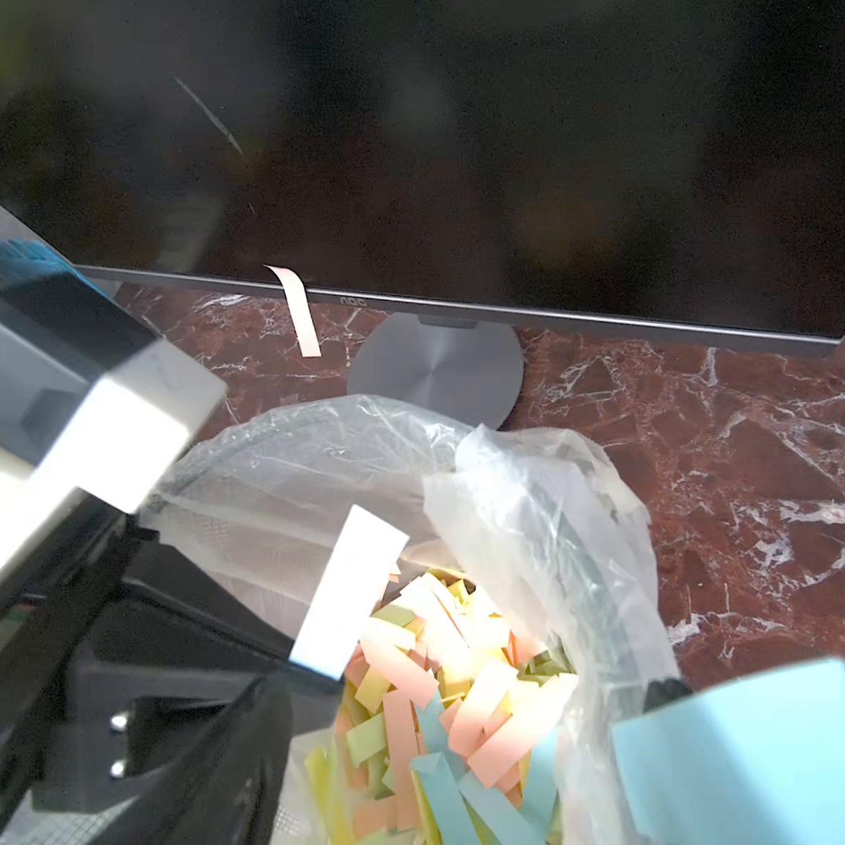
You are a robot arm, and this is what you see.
Report the horizontal and vertical correction that brings the gripper in line with the monitor seen at (462, 146). [mm]
Left 3 mm; up 98 mm.
Does the end effector need a leftward or rightward shift to align with the pink sticky note seen at (298, 317)?
Left.
Checking alignment with the blue note seen at (754, 754): does the arm go left or right?
Right.
Tell me whether the jaws would still fall short of the pink sticky note seen at (298, 317) once pushed 640 mm along their axis.
No.
Is the gripper to the left of the pale strip seen at (347, 592) in the image?
No.
